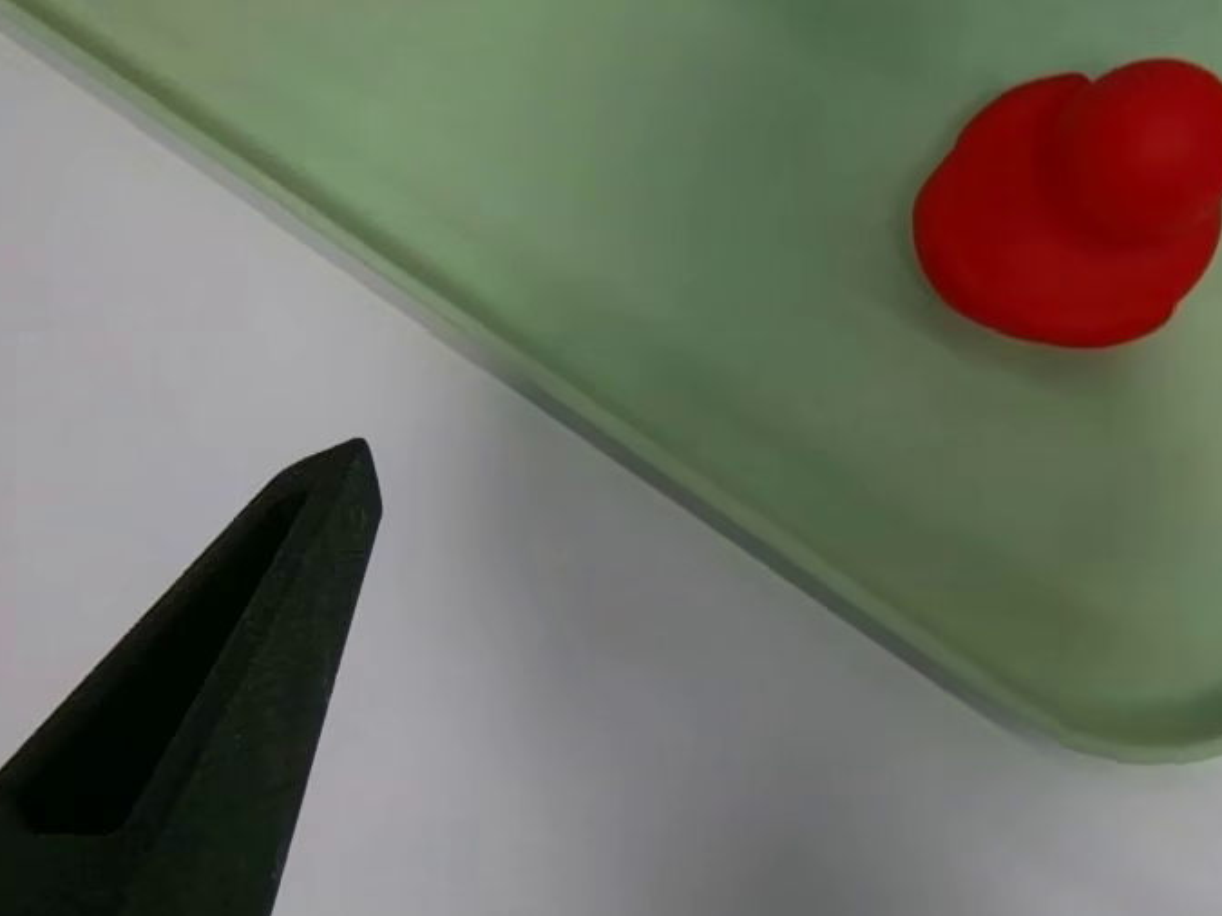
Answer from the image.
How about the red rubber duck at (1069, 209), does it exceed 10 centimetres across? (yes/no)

No

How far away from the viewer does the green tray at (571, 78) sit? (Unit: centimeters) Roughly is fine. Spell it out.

Twenty-two centimetres

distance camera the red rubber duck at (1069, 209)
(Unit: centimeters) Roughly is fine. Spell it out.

Eighteen centimetres

